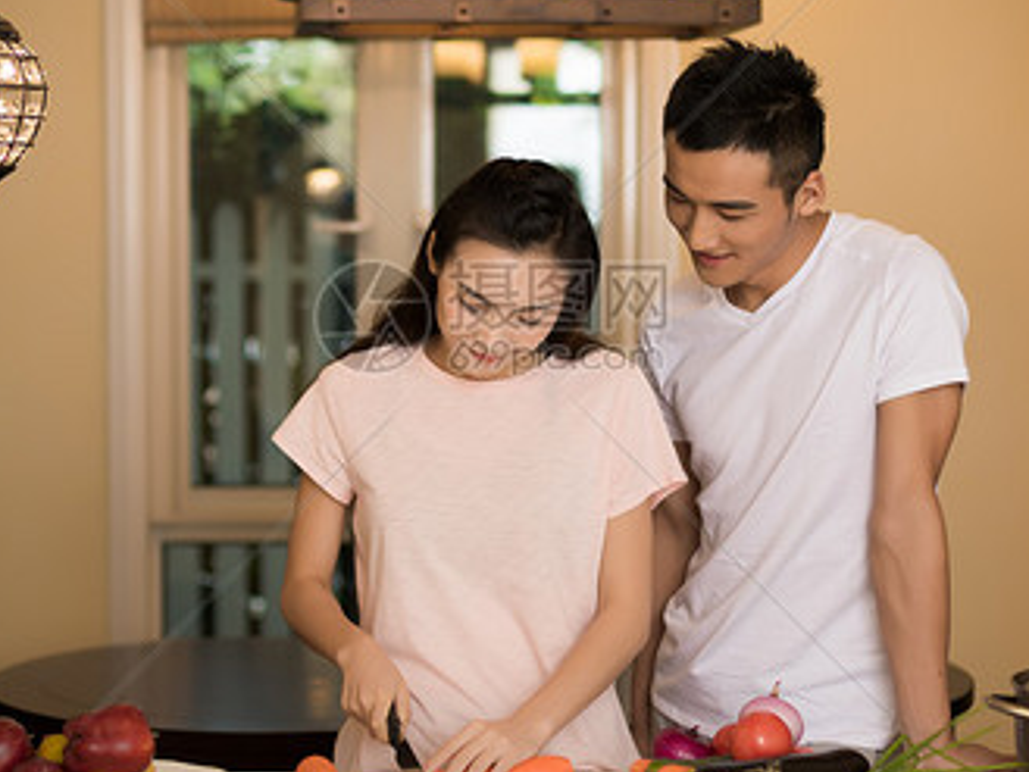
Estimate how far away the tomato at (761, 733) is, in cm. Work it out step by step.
Edge pixels: (728, 741), (794, 741)
True span ≈ 6.4 cm
Span in the image = 794 - 728 = 66 px
Focal length ≈ 1990 px
Depth = focal length × true span / span in the image = 1990 × 6.4 / 66 = 193.0 cm
